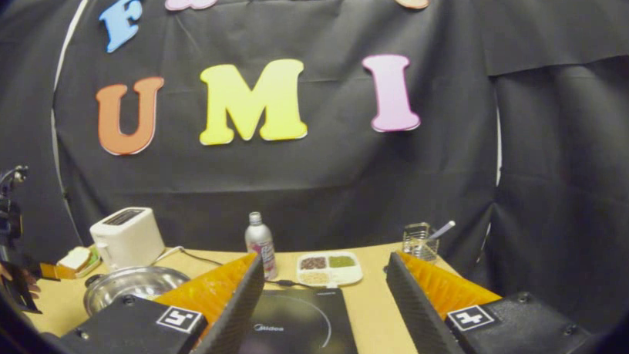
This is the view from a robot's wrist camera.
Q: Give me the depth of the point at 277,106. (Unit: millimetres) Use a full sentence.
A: The depth of the point at 277,106 is 756 millimetres.
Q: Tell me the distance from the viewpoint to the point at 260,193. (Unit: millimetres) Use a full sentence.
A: The point at 260,193 appears at a camera distance of 793 millimetres.
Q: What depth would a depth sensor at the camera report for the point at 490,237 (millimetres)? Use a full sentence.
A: The point at 490,237 sits 808 millimetres from the camera.
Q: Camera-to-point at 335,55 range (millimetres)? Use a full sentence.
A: From the lens, the point at 335,55 is about 729 millimetres away.
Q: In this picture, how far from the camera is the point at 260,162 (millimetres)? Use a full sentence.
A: From the look of it, the point at 260,162 is 779 millimetres from the camera.
